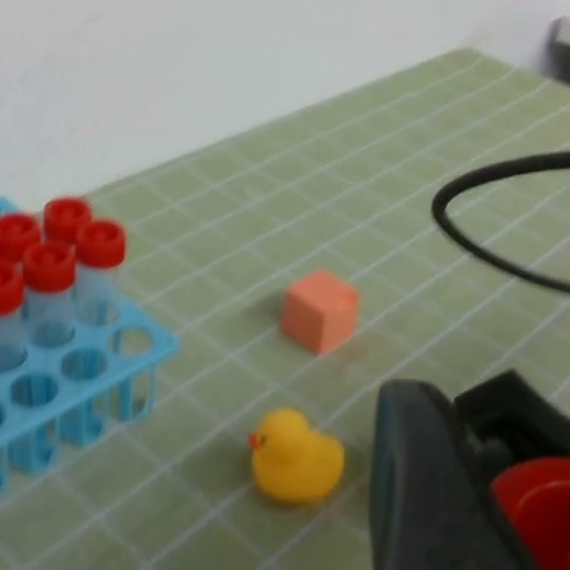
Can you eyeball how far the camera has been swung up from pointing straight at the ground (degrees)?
55
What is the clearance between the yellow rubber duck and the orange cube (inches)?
4.1
